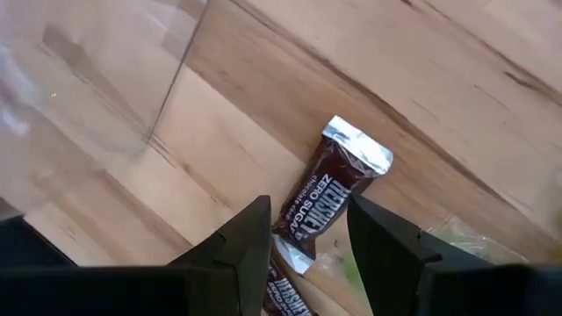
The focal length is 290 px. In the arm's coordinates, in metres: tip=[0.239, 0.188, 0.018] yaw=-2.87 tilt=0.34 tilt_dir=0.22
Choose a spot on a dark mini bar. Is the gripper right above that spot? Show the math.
Dark mini bar: pixel (333, 201)
Where the gripper would land: (324, 189)
Gap right in the image ≈ 0.004 m
Gap up in the image ≈ -0.004 m
Image right, in the arm's axes = (cos(yaw), sin(yaw)) = (cos(-2.87), sin(-2.87)) = (-0.963, -0.268)
Image up, in the arm's axes = (-sin(yaw), cos(yaw)) = (0.268, -0.963)
Move = gap right · image right + gap up · image up = 0.004 · (-0.963, -0.268) + (-0.004) · (0.268, -0.963) = (-0.005, 0.003) m
Target = tip + move = (0.239, 0.188) + (-0.005, 0.003) = (0.234, 0.191) m
Distance to move = √((-0.005)² + 0.003²) = 0.006 m
Lined up (within 0.02 m)? 0.006 < 0.02, so yes
